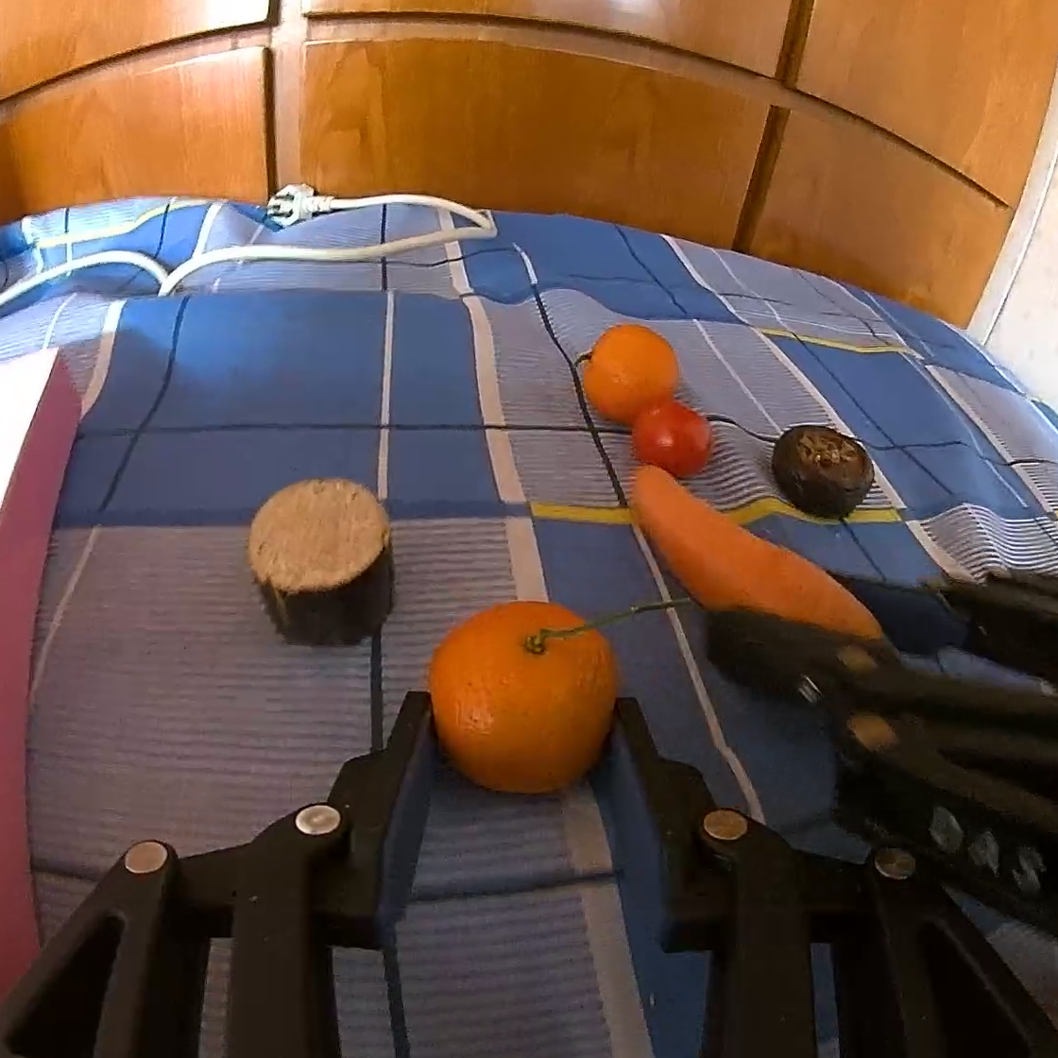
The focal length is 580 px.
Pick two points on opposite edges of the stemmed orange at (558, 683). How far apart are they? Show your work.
Real span ≈ 3.7 cm
Endpoints: (558, 604), (559, 789)
Span in pixels = √((559 - 558)² + (789 - 604)²) = 185 px
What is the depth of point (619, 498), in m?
0.187
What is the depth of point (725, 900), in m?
0.065
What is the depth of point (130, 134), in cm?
26.7
